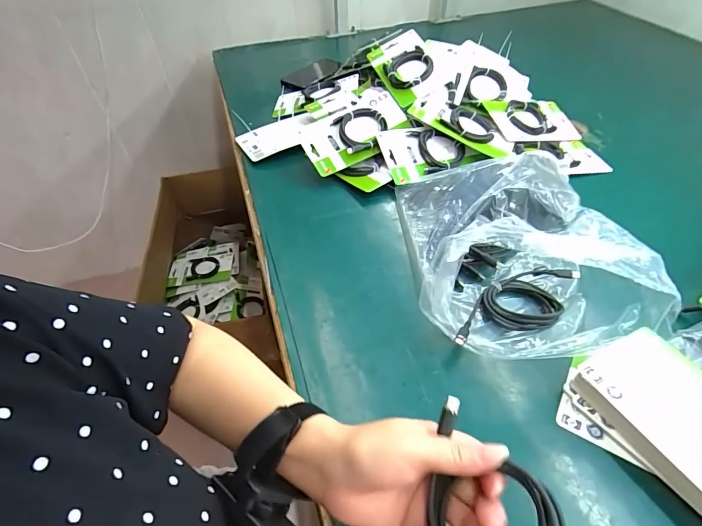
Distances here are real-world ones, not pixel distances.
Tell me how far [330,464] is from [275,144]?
562 mm

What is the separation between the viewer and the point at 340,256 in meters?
0.526

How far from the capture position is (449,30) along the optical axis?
1.194 meters

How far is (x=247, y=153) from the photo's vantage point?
69.1cm

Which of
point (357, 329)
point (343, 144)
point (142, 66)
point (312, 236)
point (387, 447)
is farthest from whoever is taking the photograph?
point (142, 66)

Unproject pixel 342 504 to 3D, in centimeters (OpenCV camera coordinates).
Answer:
(-0.5, 15.8, 25.8)

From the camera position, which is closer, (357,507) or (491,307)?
(357,507)

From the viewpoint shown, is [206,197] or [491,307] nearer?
[491,307]

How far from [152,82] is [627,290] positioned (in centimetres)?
126.9

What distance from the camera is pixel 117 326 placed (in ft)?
0.925

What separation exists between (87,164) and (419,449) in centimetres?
126.1

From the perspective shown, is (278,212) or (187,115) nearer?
(278,212)

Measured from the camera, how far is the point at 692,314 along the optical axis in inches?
17.44

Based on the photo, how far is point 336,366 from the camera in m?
0.417

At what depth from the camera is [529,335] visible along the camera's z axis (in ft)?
1.418

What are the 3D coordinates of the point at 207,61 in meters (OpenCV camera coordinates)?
(-0.378, -0.534, 1.041)

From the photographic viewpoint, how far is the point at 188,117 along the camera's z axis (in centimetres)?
114.8

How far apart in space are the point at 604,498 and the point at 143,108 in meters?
1.379

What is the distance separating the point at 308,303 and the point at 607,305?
1.100ft

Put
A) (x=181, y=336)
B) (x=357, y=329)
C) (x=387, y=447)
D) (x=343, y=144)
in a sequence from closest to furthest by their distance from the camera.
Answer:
(x=387, y=447) → (x=181, y=336) → (x=357, y=329) → (x=343, y=144)

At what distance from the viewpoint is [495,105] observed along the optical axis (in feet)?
2.298

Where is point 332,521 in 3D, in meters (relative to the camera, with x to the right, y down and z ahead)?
(-0.015, 0.211, 0.321)

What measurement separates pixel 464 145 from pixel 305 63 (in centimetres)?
59.2
